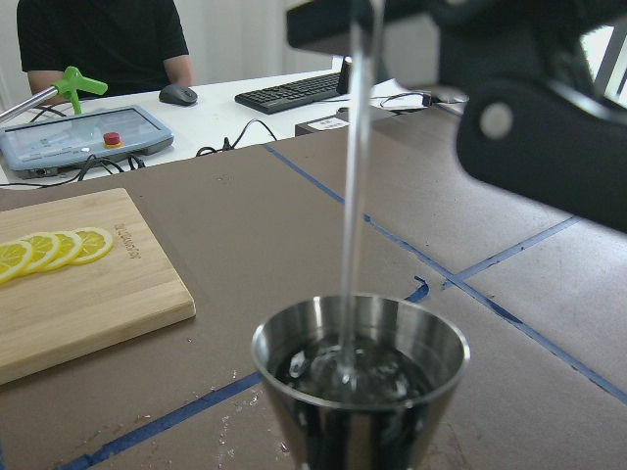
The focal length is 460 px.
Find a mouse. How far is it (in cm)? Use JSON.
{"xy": [174, 93], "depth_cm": 117.7}
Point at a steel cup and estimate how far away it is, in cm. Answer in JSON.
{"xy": [329, 435], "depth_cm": 13.7}
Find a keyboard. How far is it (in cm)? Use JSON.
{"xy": [290, 95], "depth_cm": 123.4}
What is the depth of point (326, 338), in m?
0.182
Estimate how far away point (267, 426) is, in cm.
31.1
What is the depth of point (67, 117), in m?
0.970
